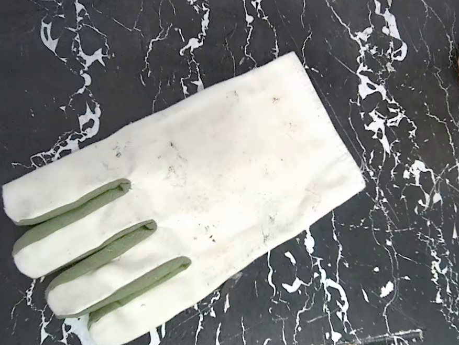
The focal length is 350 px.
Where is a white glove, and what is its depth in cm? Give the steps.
Position in the image: (184, 196)
Endpoints: (39, 276), (334, 128)
Apparent size = √((334 − 39)² + (276 − 128)²) = 330 px
Actual size ≈ 24.8 cm
Depth = focal length × actual size / apparent size = 350 × 24.8 / 330 = 26.3 cm
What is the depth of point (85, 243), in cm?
25.0
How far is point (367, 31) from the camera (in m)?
0.338
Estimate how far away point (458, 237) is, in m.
0.312
